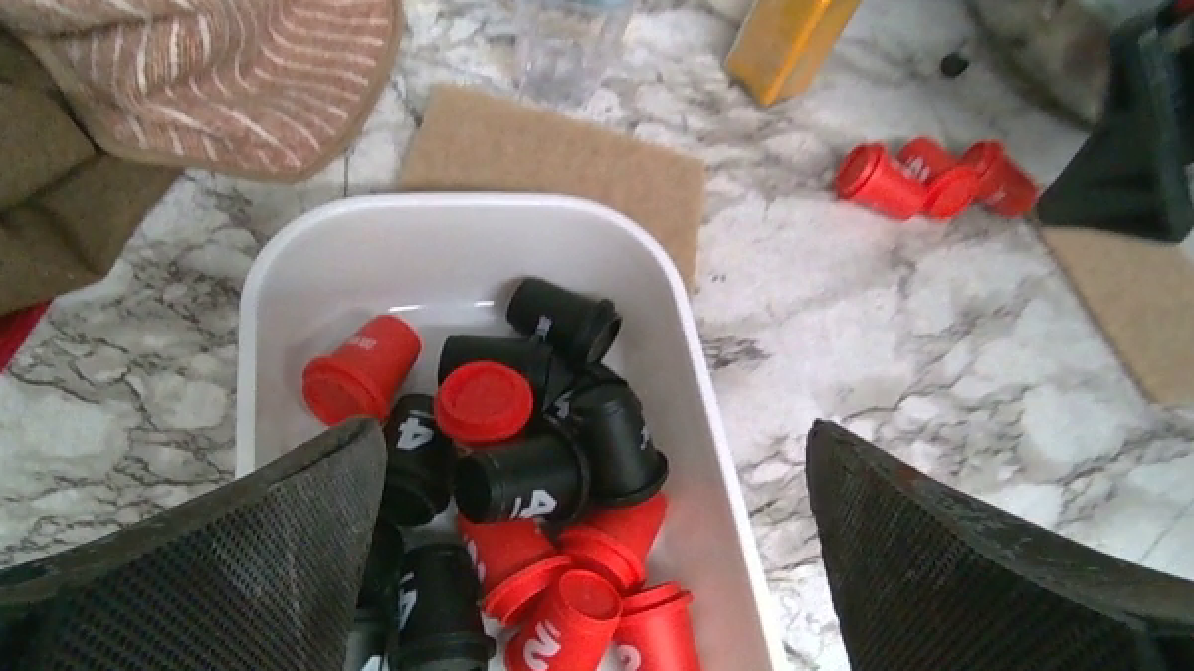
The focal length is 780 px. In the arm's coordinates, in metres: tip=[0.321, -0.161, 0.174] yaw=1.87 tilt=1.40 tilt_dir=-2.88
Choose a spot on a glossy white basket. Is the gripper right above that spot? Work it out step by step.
Glossy white basket: pixel (434, 257)
Where the gripper would land: (482, 591)
Offset right in the picture ≈ -0.031 m
Offset up in the picture ≈ 0.132 m
Picture right, in the arm's axes = (cos(yaw), sin(yaw)) = (cos(1.87), sin(1.87)) = (-0.295, 0.956)
Picture up, in the arm's axes = (-sin(yaw), cos(yaw)) = (-0.956, -0.295)
Move = offset right × picture right + offset up × picture up = -0.031 × (-0.295, 0.956) + 0.132 × (-0.956, -0.295) = (-0.117, -0.069) m
New position = tip + move = (0.321, -0.161) + (-0.117, -0.069) = (0.204, -0.230) m
Length of the move = √((-0.117)² + (-0.069)²) = 0.136 m
Lined up (within 0.02 m)? 0.136 ≥ 0.02, so no
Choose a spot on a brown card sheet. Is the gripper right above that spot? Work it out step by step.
Brown card sheet: pixel (478, 140)
Where the gripper would land: (482, 591)
Offset right in the picture ≈ -0.018 m
Offset up in the picture ≈ 0.223 m
Picture right, in the arm's axes = (cos(yaw), sin(yaw)) = (cos(1.87), sin(1.87)) = (-0.295, 0.956)
Picture up, in the arm's axes = (-sin(yaw), cos(yaw)) = (-0.956, -0.295)
Move = offset right × picture right + offset up × picture up = -0.018 × (-0.295, 0.956) + 0.223 × (-0.956, -0.295) = (-0.208, -0.083) m
New position = tip + move = (0.321, -0.161) + (-0.208, -0.083) = (0.113, -0.244) m
Length of the move = √((-0.208)² + (-0.083)²) = 0.224 m
Lined up (within 0.02 m)? 0.224 ≥ 0.02, so no
